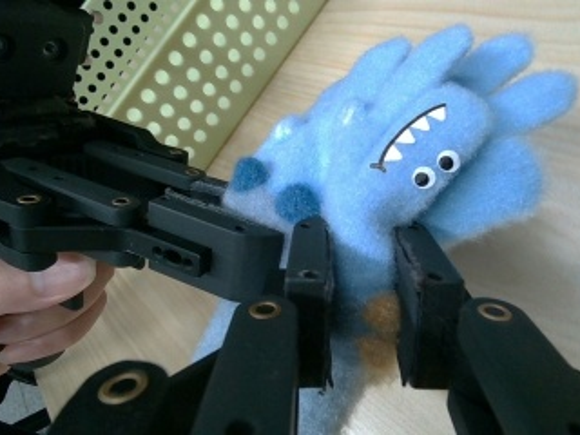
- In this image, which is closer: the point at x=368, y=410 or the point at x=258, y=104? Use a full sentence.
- Of the point at x=368, y=410 and the point at x=258, y=104, the shallower in depth is the point at x=368, y=410.
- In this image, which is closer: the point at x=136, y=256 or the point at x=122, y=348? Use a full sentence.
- Of the point at x=136, y=256 and the point at x=122, y=348, the shallower in depth is the point at x=136, y=256.
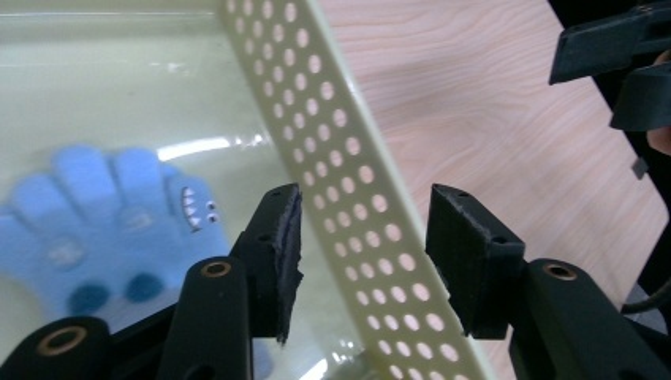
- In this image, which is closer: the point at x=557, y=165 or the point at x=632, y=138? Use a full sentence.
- Of the point at x=557, y=165 and the point at x=632, y=138, the shallower in depth is the point at x=557, y=165.
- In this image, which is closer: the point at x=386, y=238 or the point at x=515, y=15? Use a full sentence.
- Of the point at x=386, y=238 and the point at x=515, y=15, the shallower in depth is the point at x=386, y=238.
